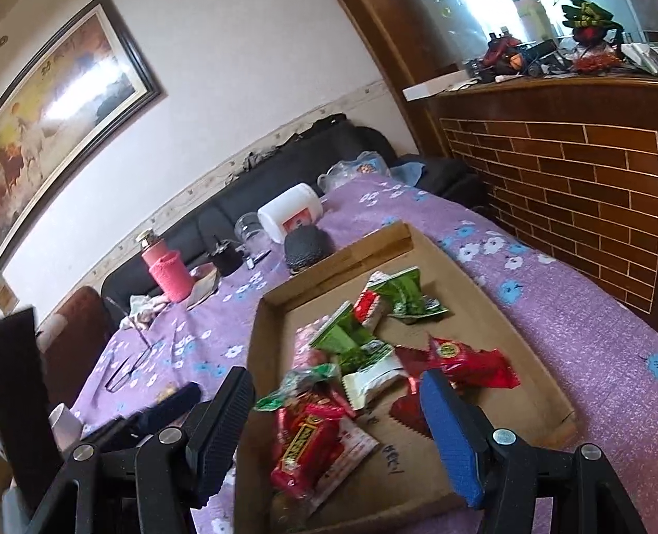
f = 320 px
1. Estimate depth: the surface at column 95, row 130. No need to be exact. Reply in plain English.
143 cm.
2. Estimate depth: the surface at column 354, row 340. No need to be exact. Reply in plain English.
26 cm.
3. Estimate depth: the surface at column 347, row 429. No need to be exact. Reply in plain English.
20 cm.
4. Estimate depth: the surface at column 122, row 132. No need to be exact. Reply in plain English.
149 cm.
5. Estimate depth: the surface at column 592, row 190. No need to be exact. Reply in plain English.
60 cm.
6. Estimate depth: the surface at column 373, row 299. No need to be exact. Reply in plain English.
30 cm.
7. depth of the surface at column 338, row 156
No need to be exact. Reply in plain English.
I'd estimate 158 cm.
